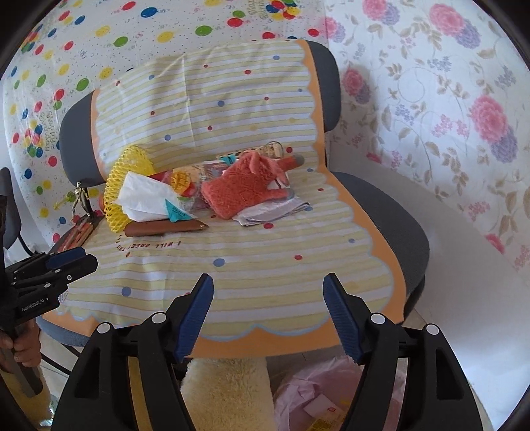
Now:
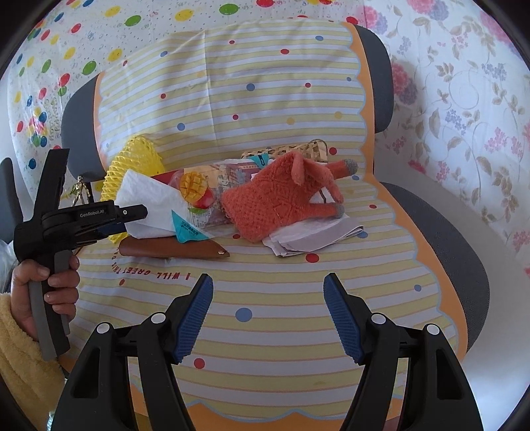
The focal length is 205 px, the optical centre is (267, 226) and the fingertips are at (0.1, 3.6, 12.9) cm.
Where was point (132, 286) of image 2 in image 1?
[136, 255]
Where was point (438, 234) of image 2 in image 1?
[376, 206]
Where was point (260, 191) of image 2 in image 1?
[229, 181]
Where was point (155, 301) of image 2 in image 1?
[155, 261]
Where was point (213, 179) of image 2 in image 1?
[194, 175]
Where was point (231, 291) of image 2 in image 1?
[209, 249]
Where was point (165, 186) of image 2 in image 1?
[159, 182]
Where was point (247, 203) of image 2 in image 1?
[219, 190]
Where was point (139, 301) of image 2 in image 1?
[142, 264]
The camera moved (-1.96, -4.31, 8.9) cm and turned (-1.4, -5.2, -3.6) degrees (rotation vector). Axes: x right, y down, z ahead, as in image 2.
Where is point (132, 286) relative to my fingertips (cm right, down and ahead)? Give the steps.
Match in image 1: (136, 255)
Lens distortion: too large to triangulate
Depth ≈ 18.8 cm
Right of the camera ≈ -15.4 cm
Down from the camera ≈ 6.9 cm
Offset = (right, down, depth) - fingertips = (-15.4, 6.9, 18.8) - (0.1, 3.6, 12.9) = (-15.5, 3.3, 5.9) cm
Would the fingertips close on that exact spot? no
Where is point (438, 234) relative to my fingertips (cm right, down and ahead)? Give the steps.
Match in image 1: (376, 206)
Lens distortion: too large to triangulate
Depth ≈ 21.1 cm
Right of the camera ≈ 23.9 cm
Down from the camera ≈ 1.2 cm
Offset = (right, down, depth) - fingertips = (23.9, 1.2, 21.1) - (0.1, 3.6, 12.9) = (23.8, -2.4, 8.2) cm
Would the fingertips close on that exact spot? no
